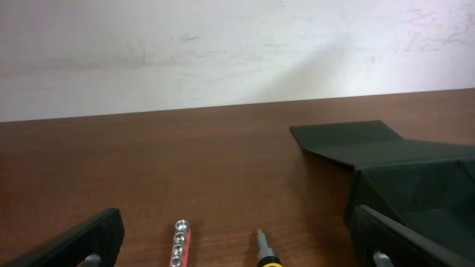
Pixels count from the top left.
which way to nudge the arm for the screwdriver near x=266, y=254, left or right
My answer: right.

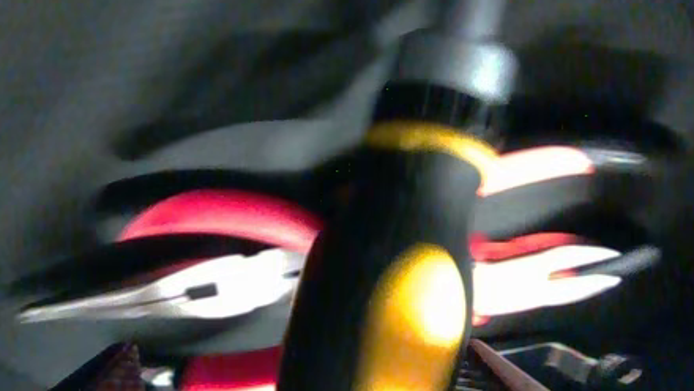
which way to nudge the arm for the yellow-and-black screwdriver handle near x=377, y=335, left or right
My answer: right.

